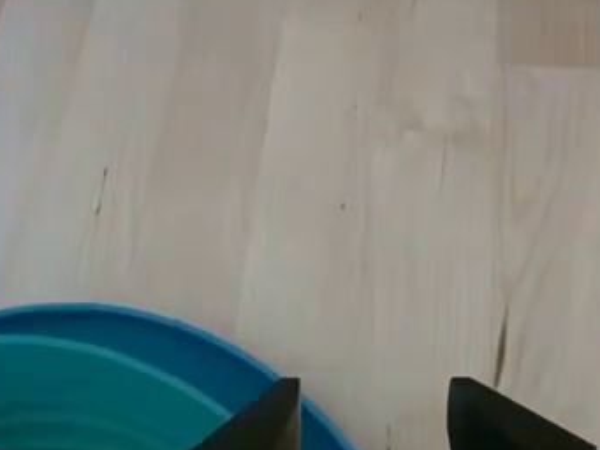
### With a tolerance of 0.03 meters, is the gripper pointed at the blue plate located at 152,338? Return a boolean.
False

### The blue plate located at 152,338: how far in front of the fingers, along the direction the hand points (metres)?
Roughly 0.09 meters

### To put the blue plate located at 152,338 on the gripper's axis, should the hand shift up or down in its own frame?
Down

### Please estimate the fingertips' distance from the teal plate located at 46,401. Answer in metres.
Roughly 0.13 meters

